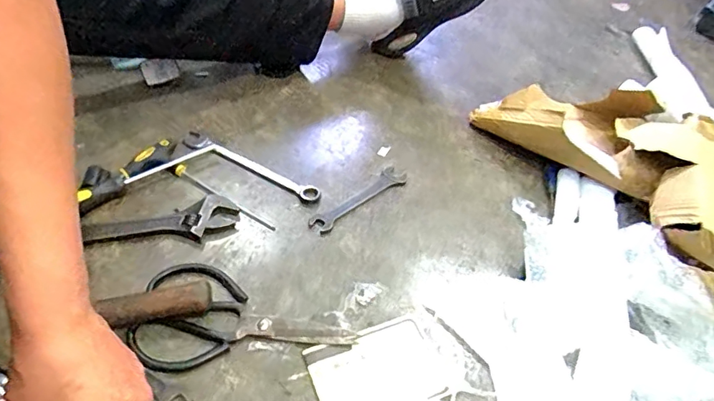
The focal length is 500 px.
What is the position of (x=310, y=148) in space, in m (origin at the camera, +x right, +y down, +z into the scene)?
(-0.067, -0.075, 0.713)

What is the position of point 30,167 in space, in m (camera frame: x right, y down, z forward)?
(-0.183, -0.019, 0.278)

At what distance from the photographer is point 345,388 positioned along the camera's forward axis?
484 mm

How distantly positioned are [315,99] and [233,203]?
0.257 metres

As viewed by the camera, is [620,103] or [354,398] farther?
[620,103]

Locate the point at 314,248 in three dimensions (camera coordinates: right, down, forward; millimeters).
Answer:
(-51, 58, 599)

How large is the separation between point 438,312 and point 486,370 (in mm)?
78

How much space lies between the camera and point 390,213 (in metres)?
0.642

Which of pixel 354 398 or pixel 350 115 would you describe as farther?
pixel 350 115

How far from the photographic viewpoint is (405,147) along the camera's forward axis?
748 millimetres

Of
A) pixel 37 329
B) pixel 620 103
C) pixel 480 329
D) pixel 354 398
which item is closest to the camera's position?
pixel 37 329

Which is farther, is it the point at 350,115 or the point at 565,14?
the point at 565,14

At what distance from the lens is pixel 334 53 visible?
0.889 metres

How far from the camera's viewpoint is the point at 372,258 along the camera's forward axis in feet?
1.951

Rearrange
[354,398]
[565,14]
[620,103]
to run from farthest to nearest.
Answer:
[565,14] > [620,103] > [354,398]

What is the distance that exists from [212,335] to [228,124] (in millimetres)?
330

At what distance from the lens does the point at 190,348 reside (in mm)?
498

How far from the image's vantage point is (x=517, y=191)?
2.289 ft

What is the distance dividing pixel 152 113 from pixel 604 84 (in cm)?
73.0

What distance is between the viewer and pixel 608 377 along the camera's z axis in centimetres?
49.6

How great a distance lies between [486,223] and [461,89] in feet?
1.008

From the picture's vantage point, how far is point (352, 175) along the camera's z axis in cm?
68.0

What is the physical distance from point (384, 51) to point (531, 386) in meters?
0.616
